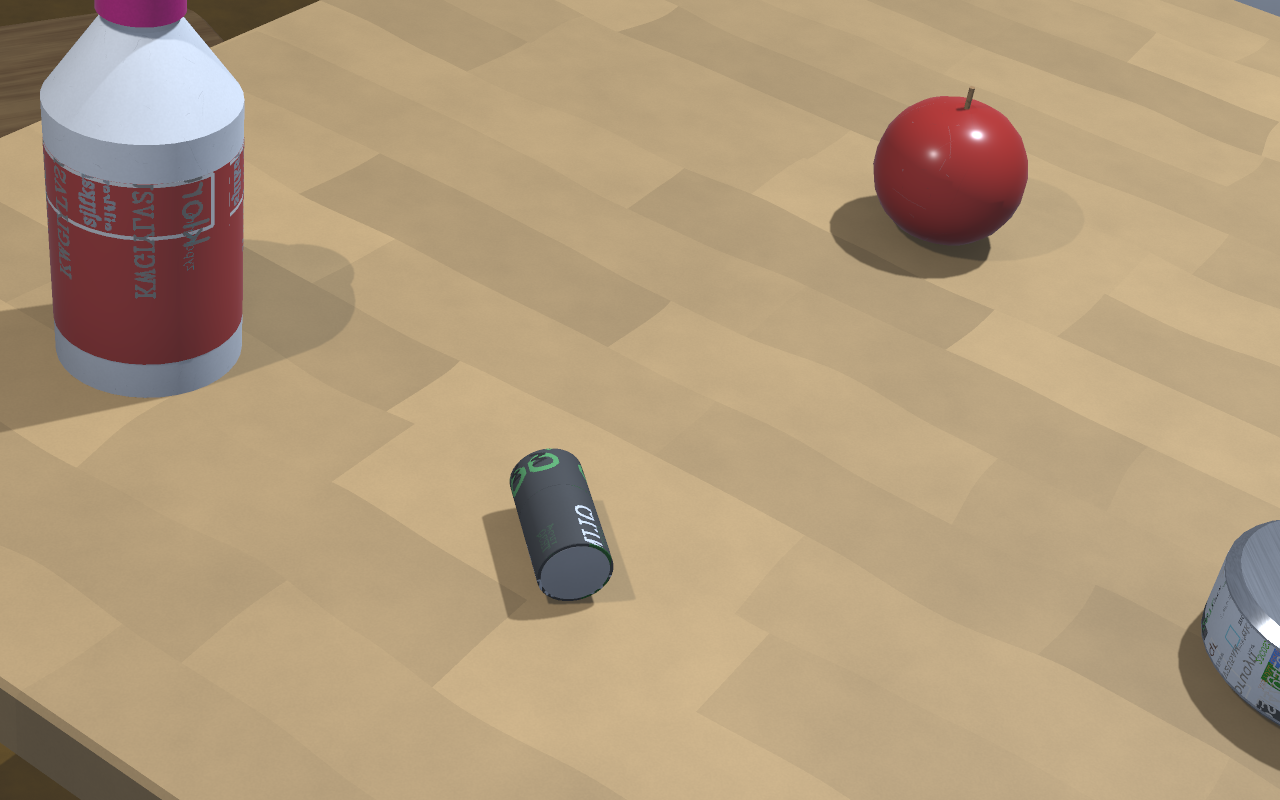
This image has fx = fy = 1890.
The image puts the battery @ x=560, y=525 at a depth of 624 mm.
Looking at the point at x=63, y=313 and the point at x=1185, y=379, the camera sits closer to the point at x=63, y=313.
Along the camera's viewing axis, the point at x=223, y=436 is 677 mm out.
